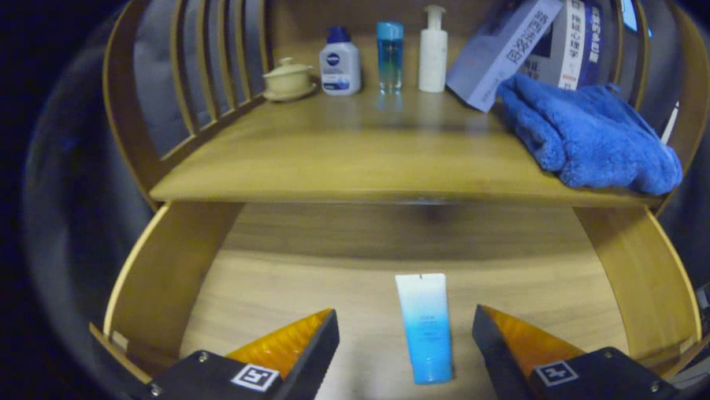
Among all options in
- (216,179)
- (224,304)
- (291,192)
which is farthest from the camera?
(224,304)

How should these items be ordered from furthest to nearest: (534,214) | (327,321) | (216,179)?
(534,214) > (216,179) > (327,321)

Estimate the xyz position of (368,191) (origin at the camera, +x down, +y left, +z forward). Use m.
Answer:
(-0.007, -0.009, 0.174)

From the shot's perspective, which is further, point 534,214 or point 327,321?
point 534,214

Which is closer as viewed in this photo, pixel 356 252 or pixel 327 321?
pixel 327 321

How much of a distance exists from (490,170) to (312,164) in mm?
143

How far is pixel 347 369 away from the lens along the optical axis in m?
0.180

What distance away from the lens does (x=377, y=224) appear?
1.035 feet

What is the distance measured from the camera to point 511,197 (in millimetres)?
159

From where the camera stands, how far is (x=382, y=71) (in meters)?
0.361

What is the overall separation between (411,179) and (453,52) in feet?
1.209

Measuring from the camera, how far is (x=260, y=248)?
0.976 feet

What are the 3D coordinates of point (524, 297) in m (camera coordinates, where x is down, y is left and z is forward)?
(0.115, -0.172, 0.207)

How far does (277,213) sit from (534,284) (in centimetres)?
33.5

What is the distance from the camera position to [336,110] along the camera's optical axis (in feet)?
1.061

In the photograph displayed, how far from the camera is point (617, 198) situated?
13.8 centimetres

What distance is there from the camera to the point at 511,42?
0.214m

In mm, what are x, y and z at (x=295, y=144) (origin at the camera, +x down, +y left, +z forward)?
(-62, 60, 244)

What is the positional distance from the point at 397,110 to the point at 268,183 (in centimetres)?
20.0

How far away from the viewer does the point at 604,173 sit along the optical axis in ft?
0.426

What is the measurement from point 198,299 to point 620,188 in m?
0.466

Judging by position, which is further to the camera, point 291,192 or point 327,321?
point 291,192

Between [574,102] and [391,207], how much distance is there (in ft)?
0.889
